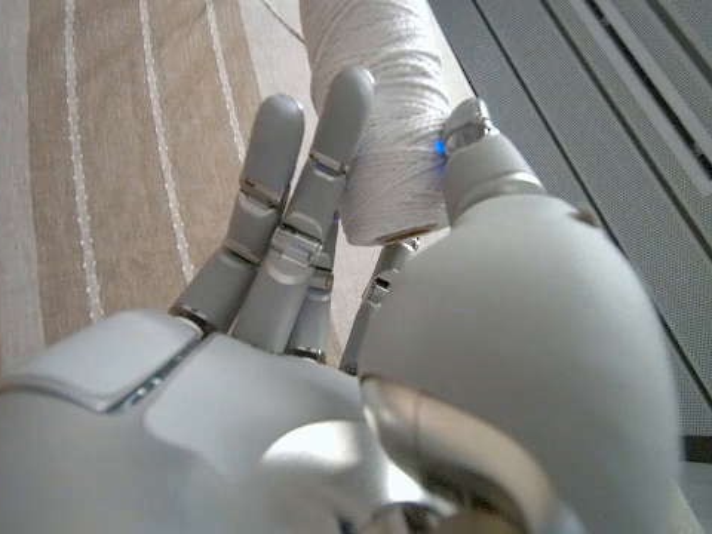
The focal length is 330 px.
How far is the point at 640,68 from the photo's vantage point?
3.310 feet

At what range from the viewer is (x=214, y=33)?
0.54m

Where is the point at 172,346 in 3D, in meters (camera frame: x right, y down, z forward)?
(-0.039, 0.015, 0.065)

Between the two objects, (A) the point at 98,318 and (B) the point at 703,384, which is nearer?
(A) the point at 98,318

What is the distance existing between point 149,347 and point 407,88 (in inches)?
4.13

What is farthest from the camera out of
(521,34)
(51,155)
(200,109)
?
(521,34)

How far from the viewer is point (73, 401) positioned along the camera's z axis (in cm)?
4.9

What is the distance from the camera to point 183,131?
467mm

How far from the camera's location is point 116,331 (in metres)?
0.06

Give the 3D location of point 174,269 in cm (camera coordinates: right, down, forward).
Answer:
(-23.1, 0.3, 39.7)

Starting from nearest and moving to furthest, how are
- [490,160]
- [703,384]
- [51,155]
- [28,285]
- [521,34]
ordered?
1. [490,160]
2. [28,285]
3. [51,155]
4. [703,384]
5. [521,34]

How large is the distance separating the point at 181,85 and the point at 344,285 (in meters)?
0.38

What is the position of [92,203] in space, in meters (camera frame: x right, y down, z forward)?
(-0.338, -0.075, 0.394)

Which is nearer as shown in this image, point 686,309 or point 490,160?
point 490,160

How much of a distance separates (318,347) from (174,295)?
340 millimetres

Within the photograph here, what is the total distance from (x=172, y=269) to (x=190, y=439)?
1.317ft

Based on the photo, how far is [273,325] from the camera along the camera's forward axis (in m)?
0.10

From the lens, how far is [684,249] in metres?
0.95

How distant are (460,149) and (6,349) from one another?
47.0cm

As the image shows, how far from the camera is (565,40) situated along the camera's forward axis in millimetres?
1105

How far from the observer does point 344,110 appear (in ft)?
0.32

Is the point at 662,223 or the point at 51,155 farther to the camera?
the point at 662,223

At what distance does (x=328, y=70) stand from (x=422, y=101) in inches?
1.39
